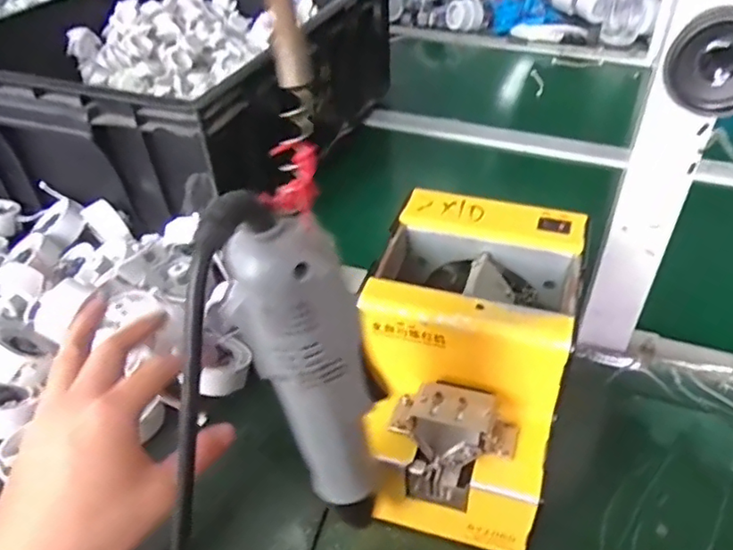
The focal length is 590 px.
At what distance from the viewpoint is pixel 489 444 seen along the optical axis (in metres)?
0.33

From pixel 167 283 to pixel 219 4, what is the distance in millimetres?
517

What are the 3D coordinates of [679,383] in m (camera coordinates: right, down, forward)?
(0.249, 0.086, 0.445)

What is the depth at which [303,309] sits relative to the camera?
0.684 feet

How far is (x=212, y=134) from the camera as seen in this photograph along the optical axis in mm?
519

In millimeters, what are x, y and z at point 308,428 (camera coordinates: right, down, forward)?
(-26, 69, 263)

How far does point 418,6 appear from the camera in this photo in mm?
1138

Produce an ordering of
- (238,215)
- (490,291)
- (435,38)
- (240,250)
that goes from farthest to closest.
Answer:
(435,38) > (490,291) > (240,250) > (238,215)

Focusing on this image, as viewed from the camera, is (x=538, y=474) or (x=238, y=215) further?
(x=538, y=474)

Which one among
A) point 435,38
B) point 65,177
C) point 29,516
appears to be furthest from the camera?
point 435,38

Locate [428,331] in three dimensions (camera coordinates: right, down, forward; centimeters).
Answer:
(3.6, 3.2, 33.2)

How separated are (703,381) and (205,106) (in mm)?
464

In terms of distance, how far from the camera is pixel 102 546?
0.29 meters

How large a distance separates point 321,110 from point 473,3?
507 millimetres

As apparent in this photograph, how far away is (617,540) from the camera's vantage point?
1.195ft

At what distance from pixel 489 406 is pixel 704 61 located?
0.22 metres

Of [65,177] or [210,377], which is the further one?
[65,177]

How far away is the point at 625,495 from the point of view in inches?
15.23

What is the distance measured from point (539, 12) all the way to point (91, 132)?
2.841ft

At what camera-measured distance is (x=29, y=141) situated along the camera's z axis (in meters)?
0.59

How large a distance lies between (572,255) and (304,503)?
24.2cm

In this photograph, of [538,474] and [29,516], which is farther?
[538,474]

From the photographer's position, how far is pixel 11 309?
54.2 cm
